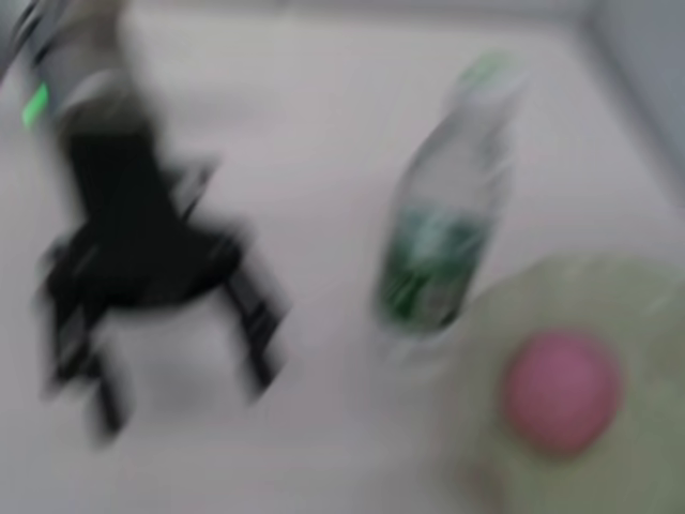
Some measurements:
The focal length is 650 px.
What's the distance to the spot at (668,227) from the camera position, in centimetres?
Its depth is about 58.5 cm.
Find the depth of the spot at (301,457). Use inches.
That's 15.1 in.
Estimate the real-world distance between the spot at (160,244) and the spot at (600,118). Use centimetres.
About 53.4 cm.
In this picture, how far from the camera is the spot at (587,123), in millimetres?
Estimated at 721 mm.
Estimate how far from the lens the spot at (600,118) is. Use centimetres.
70.1 cm from the camera.
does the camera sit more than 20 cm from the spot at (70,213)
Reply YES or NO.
YES
